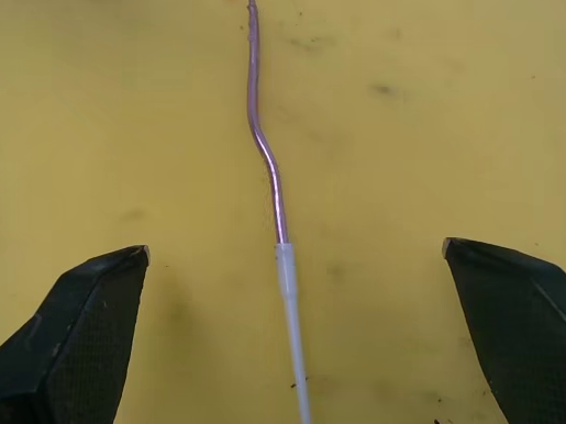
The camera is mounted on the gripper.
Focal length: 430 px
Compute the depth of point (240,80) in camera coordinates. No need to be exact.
Approx. 5 in.
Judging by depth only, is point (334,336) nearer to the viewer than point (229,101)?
Yes.
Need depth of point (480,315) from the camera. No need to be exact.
Approx. 4 in.
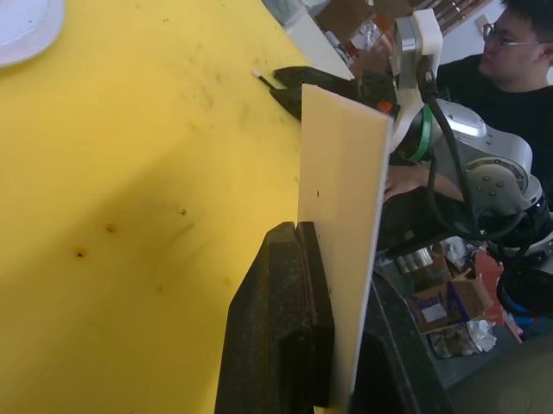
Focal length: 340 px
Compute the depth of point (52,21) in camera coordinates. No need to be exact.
Approx. 5 in.
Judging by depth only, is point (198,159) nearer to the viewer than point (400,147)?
Yes.
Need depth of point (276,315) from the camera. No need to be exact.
Approx. 2 in.
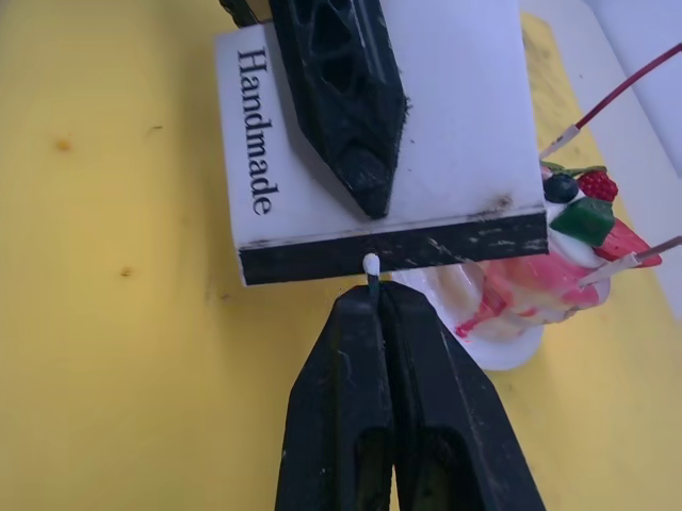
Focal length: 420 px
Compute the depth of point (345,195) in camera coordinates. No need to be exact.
Approx. 4 in.
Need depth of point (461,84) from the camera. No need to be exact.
Approx. 4 in.
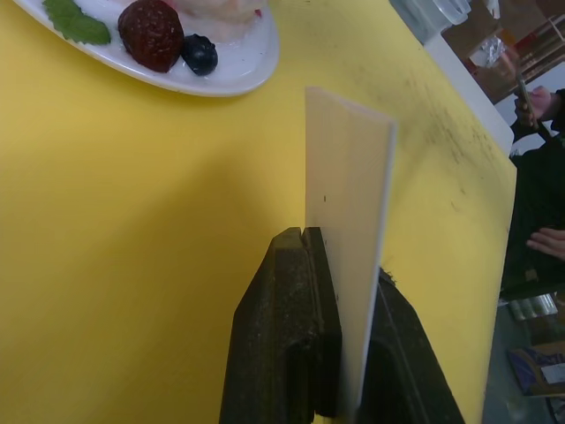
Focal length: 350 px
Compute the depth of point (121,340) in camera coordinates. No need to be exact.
Approx. 3 in.
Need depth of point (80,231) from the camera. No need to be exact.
Approx. 4 in.
